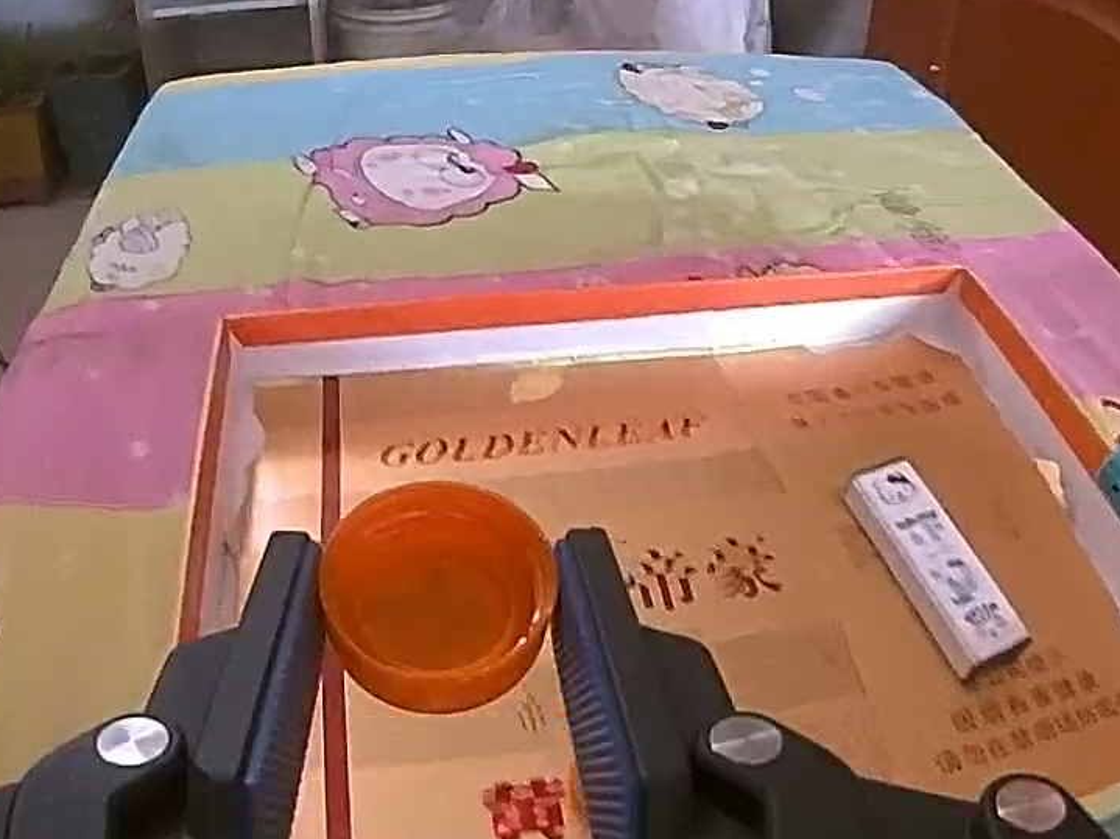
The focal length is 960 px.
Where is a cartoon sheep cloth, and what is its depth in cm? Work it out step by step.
Position in the image: (387, 182)
Opposite edges: (321, 189), (538, 168)
Size in pixels = sqrt((538 - 321)**2 + (189 - 168)**2) = 218 px
True size ~ 11.5 cm
Distance = focal length * true size / size in pixels = 960 * 11.5 / 218 = 50.6 cm
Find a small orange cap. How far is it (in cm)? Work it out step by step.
Position in the image: (438, 575)
Opposite edges: (436, 483), (436, 712)
Size in pixels = 712 - 483 = 229 px
True size ~ 3.0 cm
Distance = focal length * true size / size in pixels = 960 * 3.0 / 229 = 12.6 cm
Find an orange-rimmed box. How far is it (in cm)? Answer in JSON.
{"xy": [698, 421], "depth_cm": 33.4}
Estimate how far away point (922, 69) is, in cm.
97.9
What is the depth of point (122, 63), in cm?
182.4
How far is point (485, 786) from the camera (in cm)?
22.5
